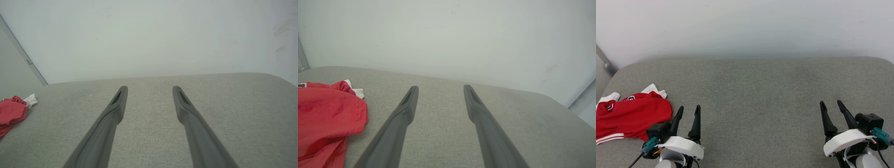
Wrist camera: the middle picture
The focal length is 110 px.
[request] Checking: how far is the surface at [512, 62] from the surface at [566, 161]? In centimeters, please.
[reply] roughly 52.3 centimeters
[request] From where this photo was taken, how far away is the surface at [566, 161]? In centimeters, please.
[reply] roughly 24.7 centimeters
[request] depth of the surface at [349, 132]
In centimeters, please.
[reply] roughly 16.4 centimeters
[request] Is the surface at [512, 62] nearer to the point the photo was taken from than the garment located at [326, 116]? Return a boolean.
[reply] false
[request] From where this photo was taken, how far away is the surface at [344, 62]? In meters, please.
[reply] roughly 0.544 meters
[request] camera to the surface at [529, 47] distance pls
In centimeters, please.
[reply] roughly 63.2 centimeters
